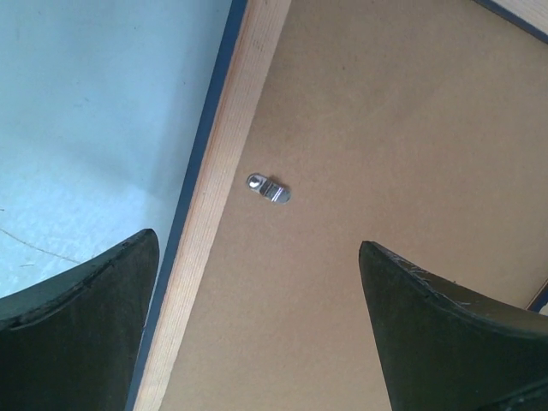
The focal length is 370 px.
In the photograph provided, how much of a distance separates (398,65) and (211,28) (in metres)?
0.088

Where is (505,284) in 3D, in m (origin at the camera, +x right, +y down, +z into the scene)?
(0.185, 0.064, 0.299)

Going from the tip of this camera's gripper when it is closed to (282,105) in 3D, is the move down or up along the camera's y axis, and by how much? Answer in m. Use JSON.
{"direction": "up", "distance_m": 0.062}

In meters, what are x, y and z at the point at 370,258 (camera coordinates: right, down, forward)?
(0.035, 0.019, 0.137)

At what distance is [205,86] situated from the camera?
14.6 centimetres

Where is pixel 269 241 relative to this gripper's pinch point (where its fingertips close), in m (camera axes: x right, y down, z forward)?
(0.005, 0.001, 0.043)

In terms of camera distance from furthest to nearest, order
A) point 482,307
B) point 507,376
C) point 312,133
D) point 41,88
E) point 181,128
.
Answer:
point 312,133
point 181,128
point 41,88
point 482,307
point 507,376

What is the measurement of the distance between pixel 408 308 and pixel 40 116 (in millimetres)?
138

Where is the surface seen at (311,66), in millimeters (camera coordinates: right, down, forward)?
(16, -59, 156)

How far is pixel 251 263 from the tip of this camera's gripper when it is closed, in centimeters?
4.7

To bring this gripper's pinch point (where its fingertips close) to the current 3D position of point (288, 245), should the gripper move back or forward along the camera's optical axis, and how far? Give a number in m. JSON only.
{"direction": "forward", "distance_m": 0.049}

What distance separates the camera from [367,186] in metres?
0.201

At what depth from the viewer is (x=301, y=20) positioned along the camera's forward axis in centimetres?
14.6

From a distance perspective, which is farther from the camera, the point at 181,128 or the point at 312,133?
the point at 312,133

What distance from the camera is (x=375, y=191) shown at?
0.670 feet

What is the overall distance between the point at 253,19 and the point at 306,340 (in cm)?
19.0

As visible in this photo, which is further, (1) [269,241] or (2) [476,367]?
(1) [269,241]

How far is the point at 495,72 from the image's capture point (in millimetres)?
196

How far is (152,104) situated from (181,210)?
0.047 metres

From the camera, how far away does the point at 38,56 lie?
12.1 cm

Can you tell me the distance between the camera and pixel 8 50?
117mm

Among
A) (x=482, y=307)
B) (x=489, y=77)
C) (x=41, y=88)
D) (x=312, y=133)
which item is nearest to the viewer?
(x=482, y=307)

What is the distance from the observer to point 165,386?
0.208 m

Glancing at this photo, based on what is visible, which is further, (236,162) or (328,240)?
(328,240)

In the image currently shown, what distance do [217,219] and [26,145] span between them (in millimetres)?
81

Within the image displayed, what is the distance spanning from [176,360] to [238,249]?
78mm

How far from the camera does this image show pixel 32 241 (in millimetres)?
150
